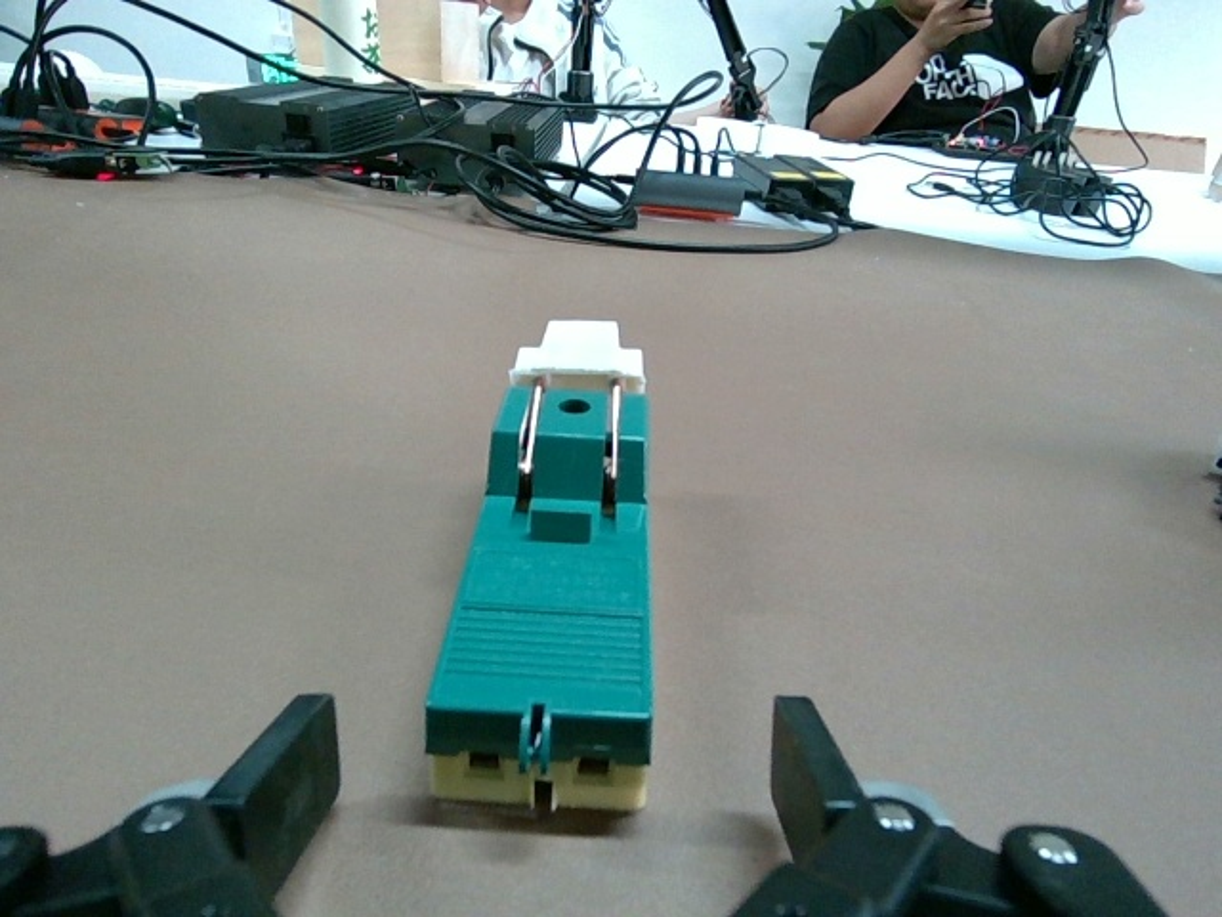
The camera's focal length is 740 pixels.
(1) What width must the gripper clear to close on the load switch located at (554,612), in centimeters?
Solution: 4.2 cm
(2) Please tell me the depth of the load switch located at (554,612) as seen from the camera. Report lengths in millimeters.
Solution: 158 mm
